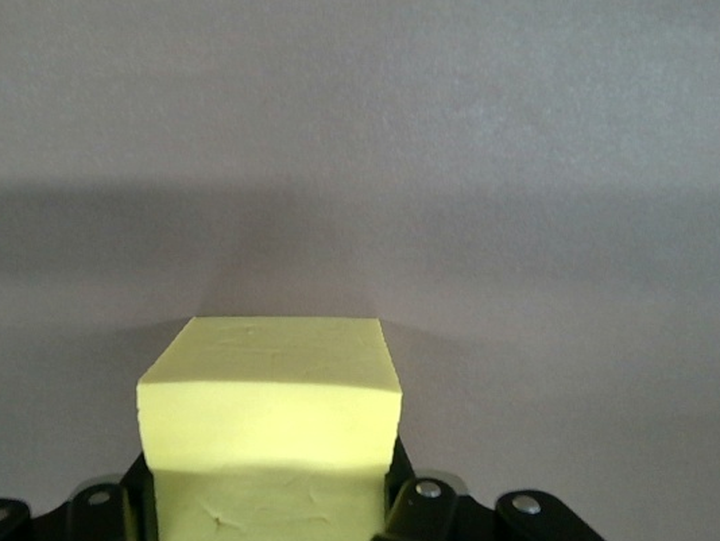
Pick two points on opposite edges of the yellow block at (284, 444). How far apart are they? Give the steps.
Real size ≈ 5.9 cm
Endpoints: (142, 444), (393, 444)
Size in pixels = 393 - 142 = 251 px
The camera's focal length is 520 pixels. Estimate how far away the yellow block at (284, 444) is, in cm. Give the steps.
Distance = focal length × real size / size in pixels = 520 × 5.9 / 251 = 12.2 cm
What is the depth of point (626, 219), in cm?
16.8
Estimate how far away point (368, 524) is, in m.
0.124
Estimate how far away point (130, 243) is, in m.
0.173
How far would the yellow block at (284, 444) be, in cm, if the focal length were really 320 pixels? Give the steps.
Distance = focal length × real size / size in pixels = 320 × 5.9 / 251 = 7.5 cm
